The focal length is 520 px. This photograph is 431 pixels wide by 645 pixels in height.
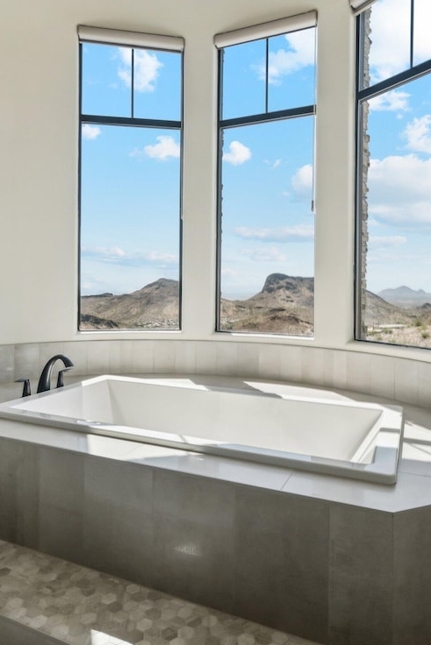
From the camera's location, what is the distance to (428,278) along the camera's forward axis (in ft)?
8.89

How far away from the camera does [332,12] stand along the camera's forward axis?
306 centimetres

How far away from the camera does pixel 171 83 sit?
140 inches

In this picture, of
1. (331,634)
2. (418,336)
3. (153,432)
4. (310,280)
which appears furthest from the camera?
(310,280)

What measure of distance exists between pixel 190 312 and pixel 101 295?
2.04ft

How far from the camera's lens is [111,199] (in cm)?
357

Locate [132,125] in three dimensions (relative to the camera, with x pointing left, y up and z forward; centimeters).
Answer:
(58, 137, 355)

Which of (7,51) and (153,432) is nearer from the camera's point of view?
(153,432)

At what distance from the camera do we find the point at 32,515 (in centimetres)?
200

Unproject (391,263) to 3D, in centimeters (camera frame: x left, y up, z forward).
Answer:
(-99, 34, 293)

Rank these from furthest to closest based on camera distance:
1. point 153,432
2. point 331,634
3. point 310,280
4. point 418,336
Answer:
point 310,280, point 418,336, point 153,432, point 331,634

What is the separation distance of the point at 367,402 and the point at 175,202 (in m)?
1.88

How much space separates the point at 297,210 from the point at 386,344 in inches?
41.0

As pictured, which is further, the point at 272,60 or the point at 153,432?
the point at 272,60

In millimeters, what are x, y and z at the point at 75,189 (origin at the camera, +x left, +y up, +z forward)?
(923, 882, 3421)

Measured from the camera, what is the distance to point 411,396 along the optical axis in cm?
272

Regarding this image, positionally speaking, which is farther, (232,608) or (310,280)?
(310,280)

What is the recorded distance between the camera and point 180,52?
11.5 feet

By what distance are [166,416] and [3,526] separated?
3.53ft

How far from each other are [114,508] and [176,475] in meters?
0.28

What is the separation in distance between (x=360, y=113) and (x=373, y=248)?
0.82 metres

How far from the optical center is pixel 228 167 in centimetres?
356

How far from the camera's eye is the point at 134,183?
11.8 ft
